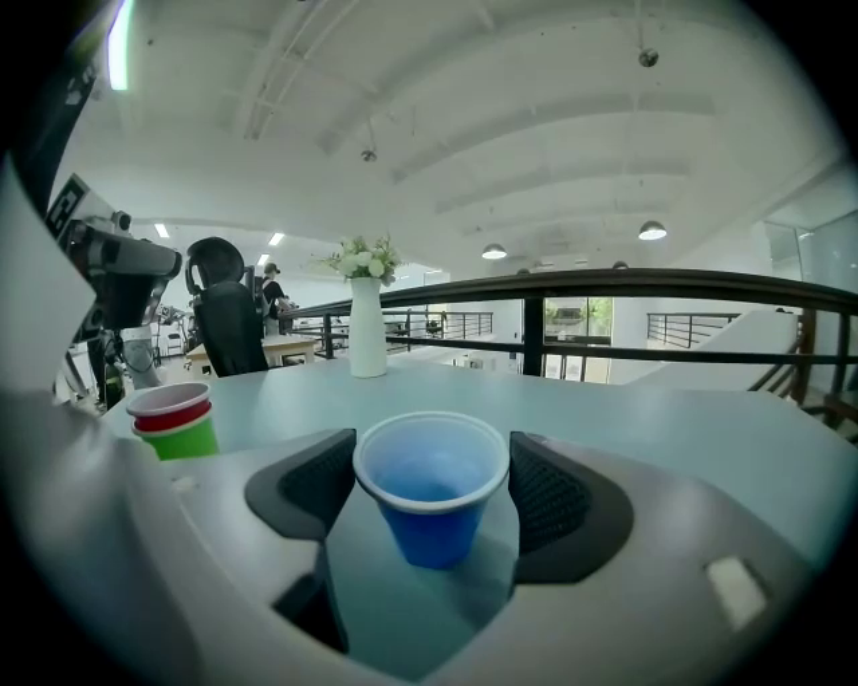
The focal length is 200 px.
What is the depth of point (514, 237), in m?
4.846
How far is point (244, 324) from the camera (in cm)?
44.1
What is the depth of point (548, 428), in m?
0.232
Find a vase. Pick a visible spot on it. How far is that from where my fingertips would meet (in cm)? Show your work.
Where the fingertips would meet: pixel (417, 432), depth ≈ 10.7 cm
Vase: pixel (368, 351), depth ≈ 47.4 cm
Forward = object depth - fingertip depth = 47.4 - 10.7 = 36.7 cm
Right of the fingertips ≈ -14.3 cm
Down from the fingertips ≈ -1.7 cm
Distance = √(forward² + right² + down²) = √(36.7² + (-14.3)² + (-1.7)²) = 39.4 cm
